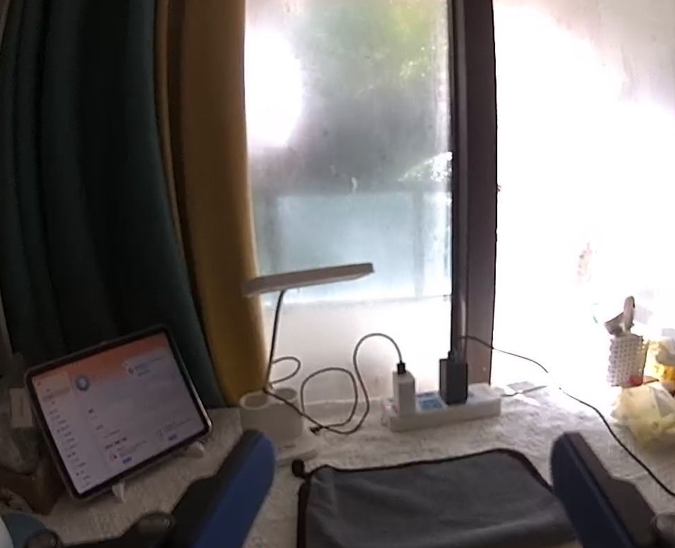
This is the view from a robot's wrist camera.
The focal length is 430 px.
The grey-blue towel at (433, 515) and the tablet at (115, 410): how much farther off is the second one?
10.4 centimeters
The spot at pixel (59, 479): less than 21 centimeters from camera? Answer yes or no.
No
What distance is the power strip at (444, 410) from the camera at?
62.4 centimeters
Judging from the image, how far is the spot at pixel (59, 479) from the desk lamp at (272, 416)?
33.5 centimeters
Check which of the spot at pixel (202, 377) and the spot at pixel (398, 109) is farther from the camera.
The spot at pixel (398, 109)
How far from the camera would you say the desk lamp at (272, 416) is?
58.0 centimeters
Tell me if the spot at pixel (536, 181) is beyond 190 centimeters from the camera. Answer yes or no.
No
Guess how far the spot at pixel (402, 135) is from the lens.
77.7 centimeters
